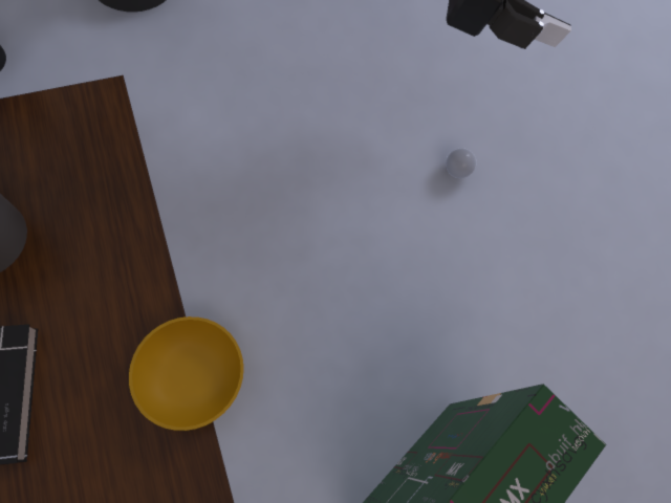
Which of the bowl at (x=186, y=373) or the ball at (x=460, y=162) is the shorter distance from the camera?
bowl
Which of pixel (x=529, y=419) or pixel (x=276, y=302) is the shorter distance from the camera?
pixel (x=529, y=419)
Which of pixel (x=21, y=461) or pixel (x=626, y=310) is the shorter distance from the camera?
pixel (x=21, y=461)
Which of pixel (x=191, y=371) or pixel (x=449, y=169) is the shorter distance from the camera?
pixel (x=191, y=371)
What is the true 3D distance from pixel (x=529, y=419) to the ball at (x=460, y=162), in millimetres?
331
Check whether the distance from the camera to pixel (x=659, y=134) exceeds 1400 mm. Reply YES or NO.
NO
What is the distance between pixel (x=626, y=310) and the bowl at (x=186, y=373), measured point to point, in millimetres?
486
how far is it pixel (x=449, y=169) to pixel (x=659, y=134)
Answer in millimetres.
313
